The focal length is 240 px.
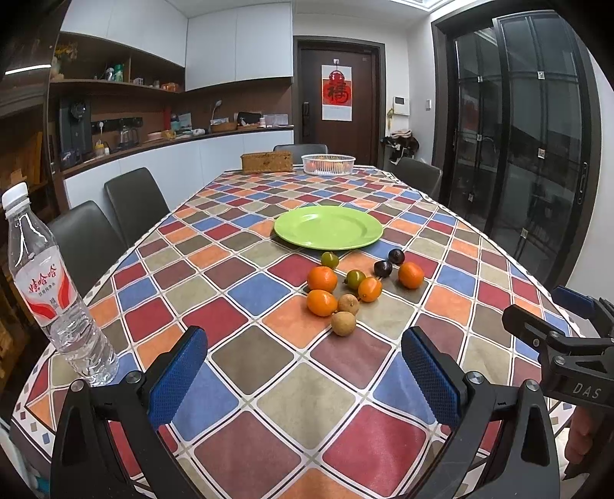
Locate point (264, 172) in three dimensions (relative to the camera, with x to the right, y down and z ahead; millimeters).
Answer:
(-194, -436, 1093)

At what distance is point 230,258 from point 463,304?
1.252 ft

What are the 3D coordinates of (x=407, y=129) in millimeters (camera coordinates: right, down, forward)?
(1091, -1389, 2045)

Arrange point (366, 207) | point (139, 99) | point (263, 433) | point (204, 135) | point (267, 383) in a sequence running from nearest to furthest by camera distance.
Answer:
point (263, 433) < point (267, 383) < point (366, 207) < point (139, 99) < point (204, 135)

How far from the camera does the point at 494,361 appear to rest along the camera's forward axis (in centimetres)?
19.1

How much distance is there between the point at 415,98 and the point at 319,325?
2590 mm

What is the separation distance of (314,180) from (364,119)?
1912mm

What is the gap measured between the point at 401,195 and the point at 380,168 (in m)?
1.854

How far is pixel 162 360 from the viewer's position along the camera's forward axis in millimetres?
75

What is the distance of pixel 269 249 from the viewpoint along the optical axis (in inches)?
16.62

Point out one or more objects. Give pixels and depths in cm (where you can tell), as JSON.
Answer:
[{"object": "white basket", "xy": [328, 164], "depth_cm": 98.7}, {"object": "wicker box", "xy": [267, 161], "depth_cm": 106.6}, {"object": "water bottle", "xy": [49, 292]}, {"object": "green plate", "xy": [328, 227], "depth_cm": 49.5}]

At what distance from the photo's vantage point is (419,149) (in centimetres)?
196.6

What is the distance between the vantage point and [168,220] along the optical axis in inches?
22.90

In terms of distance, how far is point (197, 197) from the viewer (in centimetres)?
76.7

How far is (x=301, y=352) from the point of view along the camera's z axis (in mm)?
233

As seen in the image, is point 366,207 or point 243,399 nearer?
point 243,399

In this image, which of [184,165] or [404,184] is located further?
[184,165]

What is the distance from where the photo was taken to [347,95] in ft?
6.831
